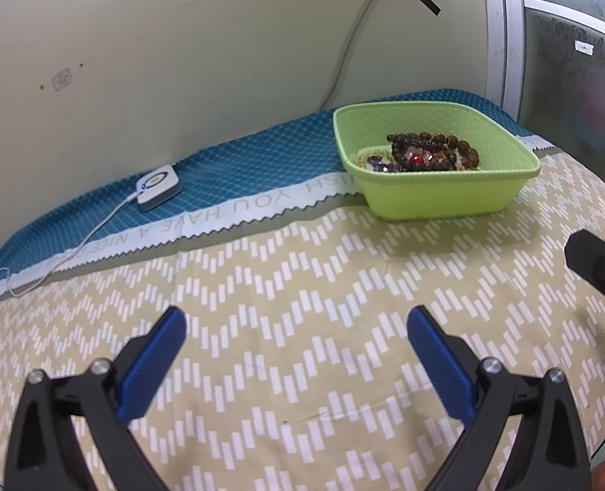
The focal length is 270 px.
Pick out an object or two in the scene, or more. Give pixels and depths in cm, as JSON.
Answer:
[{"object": "yellow chevron cloth", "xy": [291, 293], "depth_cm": 17.3}, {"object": "blue netted strip", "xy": [247, 166], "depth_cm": 31.9}, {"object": "lime-green plastic basket", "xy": [445, 196], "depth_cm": 16.9}]

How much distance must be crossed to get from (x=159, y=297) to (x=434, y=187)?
8.45 inches

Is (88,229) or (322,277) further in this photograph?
(88,229)

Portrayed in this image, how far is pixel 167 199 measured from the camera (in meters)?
0.294

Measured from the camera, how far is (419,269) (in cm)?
16.9

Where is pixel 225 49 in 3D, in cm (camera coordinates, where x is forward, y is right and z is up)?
(27.5, -9.9, 25.6)

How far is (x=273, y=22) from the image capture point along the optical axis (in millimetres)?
265

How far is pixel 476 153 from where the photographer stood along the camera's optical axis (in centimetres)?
23.1

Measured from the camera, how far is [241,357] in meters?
0.146

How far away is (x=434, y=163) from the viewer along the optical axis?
215 millimetres

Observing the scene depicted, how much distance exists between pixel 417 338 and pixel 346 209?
139 mm

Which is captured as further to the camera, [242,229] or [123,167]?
[123,167]

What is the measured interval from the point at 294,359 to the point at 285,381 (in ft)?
0.045

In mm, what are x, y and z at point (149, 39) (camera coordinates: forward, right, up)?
(227, -195, 264)

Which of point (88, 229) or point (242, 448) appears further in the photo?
point (88, 229)

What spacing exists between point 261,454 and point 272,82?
1.313ft

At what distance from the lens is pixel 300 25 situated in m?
0.277

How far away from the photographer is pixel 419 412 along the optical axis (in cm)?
10.7
